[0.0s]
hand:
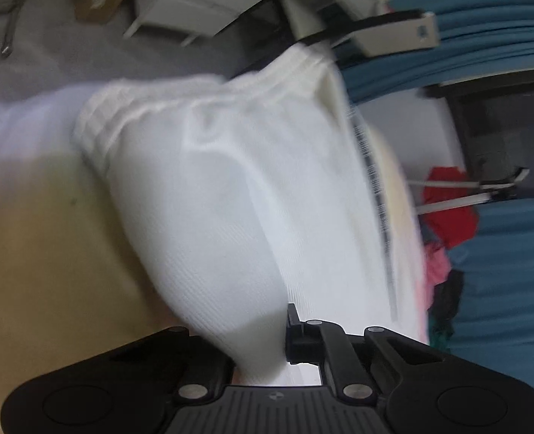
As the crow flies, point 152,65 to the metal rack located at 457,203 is 1.61 m.
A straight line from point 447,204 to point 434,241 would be 0.31 m long.
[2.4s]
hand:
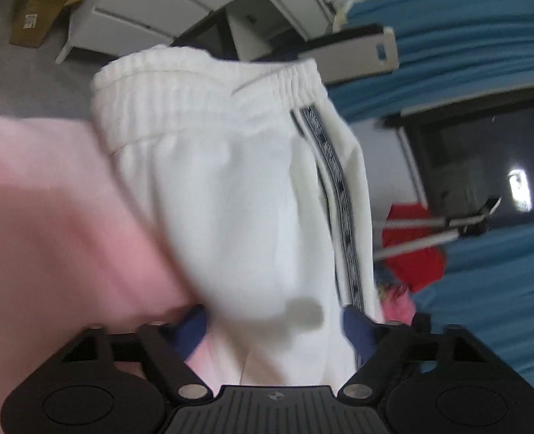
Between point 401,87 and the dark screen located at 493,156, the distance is 0.82 m.
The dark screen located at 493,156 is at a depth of 1.49 m.
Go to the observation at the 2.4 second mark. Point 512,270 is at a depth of 1.30 m.
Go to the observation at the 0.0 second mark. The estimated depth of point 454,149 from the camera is 1.65 m.
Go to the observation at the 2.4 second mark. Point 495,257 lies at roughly 1.36 m from the camera.
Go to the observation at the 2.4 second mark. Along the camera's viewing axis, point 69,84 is 0.79 m out.
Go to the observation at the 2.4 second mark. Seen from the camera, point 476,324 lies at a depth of 1.45 m.
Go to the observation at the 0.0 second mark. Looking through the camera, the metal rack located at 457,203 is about 1.25 m away.
